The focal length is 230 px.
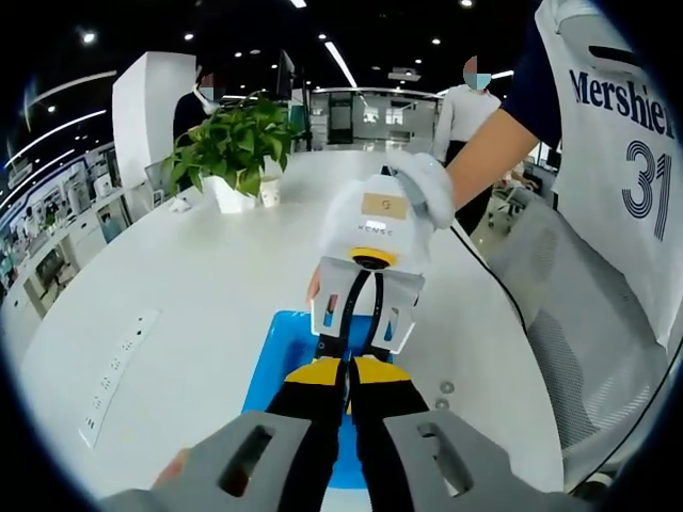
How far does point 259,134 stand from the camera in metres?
0.471

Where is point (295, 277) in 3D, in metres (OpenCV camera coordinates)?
(-0.080, 0.033, 0.360)

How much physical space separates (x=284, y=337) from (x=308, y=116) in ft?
5.883

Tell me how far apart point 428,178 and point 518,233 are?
0.345m

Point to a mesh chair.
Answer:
(581, 320)

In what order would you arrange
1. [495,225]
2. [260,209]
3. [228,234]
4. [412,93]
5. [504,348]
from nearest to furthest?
[504,348] < [228,234] < [260,209] < [495,225] < [412,93]

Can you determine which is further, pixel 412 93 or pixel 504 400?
pixel 412 93

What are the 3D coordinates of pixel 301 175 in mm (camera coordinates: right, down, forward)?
(-191, -367, 946)

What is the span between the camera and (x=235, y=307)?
301 millimetres

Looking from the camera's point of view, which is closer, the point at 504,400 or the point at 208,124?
the point at 504,400

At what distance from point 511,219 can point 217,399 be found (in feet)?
9.429

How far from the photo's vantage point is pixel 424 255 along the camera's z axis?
0.435 ft

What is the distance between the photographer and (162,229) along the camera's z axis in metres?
0.545

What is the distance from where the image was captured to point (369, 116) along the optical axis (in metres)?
4.974

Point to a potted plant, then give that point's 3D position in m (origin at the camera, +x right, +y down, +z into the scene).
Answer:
(229, 150), at (-0.276, -0.258, 0.449)

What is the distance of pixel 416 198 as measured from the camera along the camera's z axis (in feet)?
0.406

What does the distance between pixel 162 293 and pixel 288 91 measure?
5.874 ft

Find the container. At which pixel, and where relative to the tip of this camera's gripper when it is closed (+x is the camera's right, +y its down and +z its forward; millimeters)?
(276, 358), offset (-73, 46, 93)

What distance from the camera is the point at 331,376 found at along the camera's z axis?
0.093 m

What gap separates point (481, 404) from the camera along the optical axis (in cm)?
17.1
